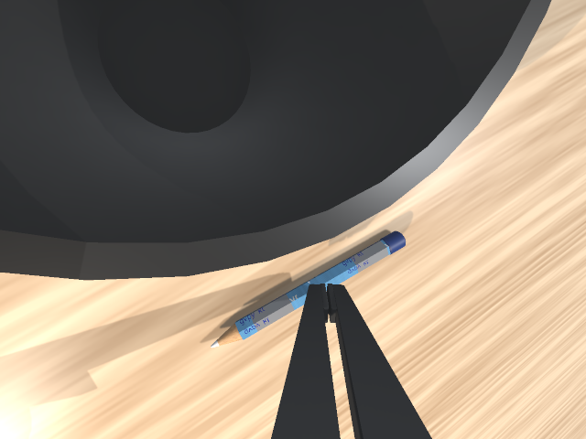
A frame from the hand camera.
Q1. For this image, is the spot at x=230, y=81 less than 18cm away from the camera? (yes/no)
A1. Yes.

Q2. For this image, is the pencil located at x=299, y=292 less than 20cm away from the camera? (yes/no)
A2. Yes.

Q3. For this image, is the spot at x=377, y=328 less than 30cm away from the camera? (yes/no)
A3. Yes.

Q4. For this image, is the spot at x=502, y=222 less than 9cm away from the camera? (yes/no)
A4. No.

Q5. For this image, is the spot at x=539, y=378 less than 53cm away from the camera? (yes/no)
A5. Yes.

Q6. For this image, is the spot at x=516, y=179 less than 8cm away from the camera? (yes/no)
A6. No.

